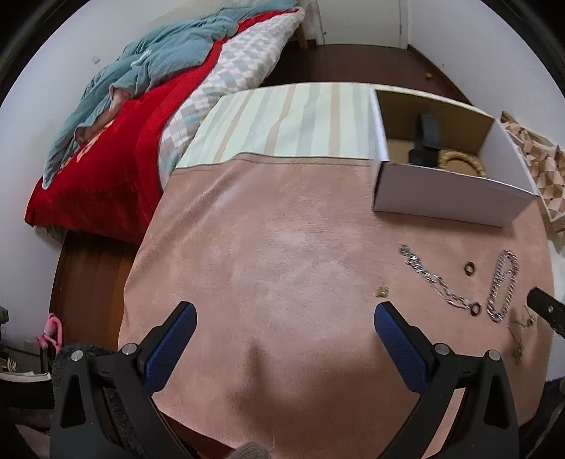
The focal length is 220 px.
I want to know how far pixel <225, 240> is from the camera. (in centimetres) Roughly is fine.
21 cm from the camera.
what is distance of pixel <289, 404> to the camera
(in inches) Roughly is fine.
I'd estimate 5 in.
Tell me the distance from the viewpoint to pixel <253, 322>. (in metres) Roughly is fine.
The depth is 0.17 m.
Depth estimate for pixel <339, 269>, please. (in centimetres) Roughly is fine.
18 cm from the camera.
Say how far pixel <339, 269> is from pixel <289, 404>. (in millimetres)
roughly 123 mm
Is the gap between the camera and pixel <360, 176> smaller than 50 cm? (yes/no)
Yes
